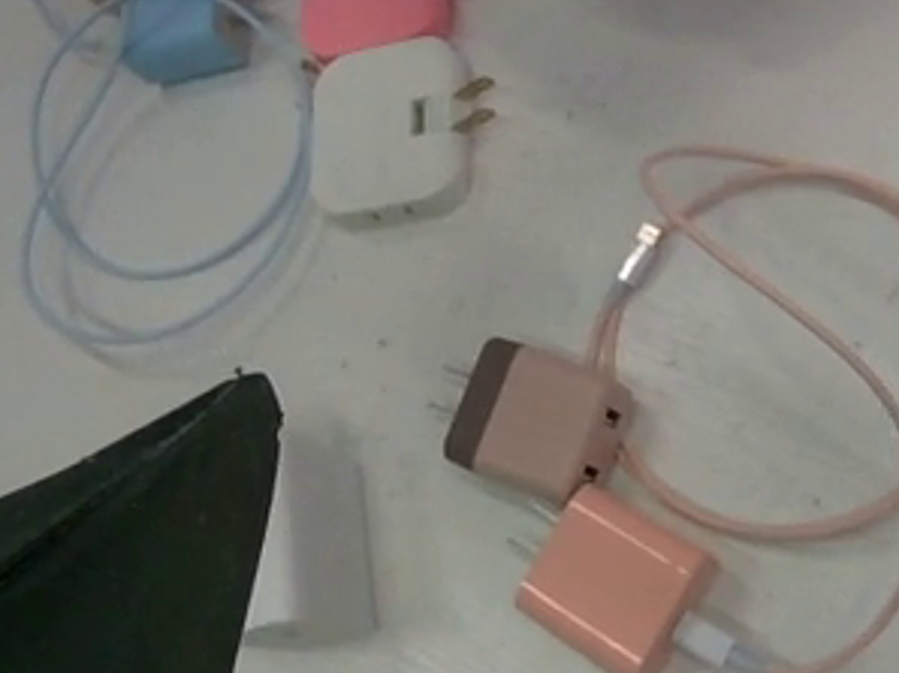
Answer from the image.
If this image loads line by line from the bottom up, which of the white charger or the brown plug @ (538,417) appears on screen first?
the white charger
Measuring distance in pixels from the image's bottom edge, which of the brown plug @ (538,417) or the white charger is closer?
the white charger
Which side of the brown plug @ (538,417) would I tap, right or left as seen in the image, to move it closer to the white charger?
right
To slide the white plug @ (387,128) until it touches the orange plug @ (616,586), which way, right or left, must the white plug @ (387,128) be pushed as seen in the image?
right
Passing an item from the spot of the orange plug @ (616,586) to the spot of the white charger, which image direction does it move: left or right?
left
